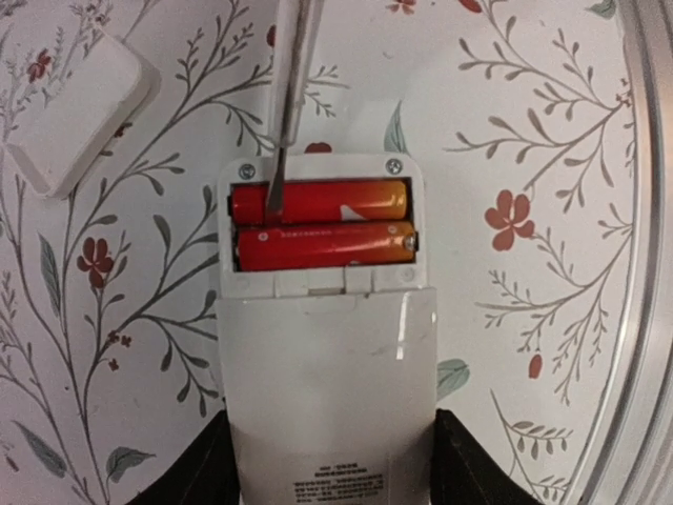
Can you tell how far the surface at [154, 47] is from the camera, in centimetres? 9.9 cm.
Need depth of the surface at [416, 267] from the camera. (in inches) 3.4 in.
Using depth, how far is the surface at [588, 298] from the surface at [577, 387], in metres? 0.033 m.
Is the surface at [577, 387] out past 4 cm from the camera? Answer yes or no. Yes.
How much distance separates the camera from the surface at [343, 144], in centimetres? 10.0 cm.
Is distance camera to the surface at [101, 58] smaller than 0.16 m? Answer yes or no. Yes.
